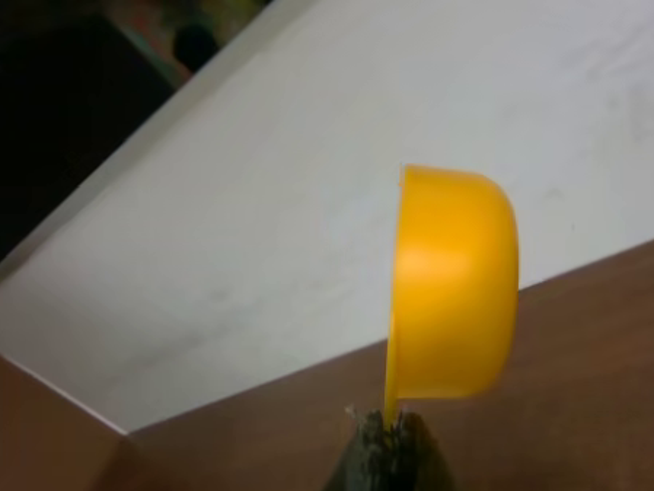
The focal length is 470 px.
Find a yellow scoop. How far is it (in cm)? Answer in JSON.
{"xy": [455, 276], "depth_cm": 9.3}
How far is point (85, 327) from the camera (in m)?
0.769
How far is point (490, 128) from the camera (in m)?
0.453
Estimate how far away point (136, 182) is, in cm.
57.5
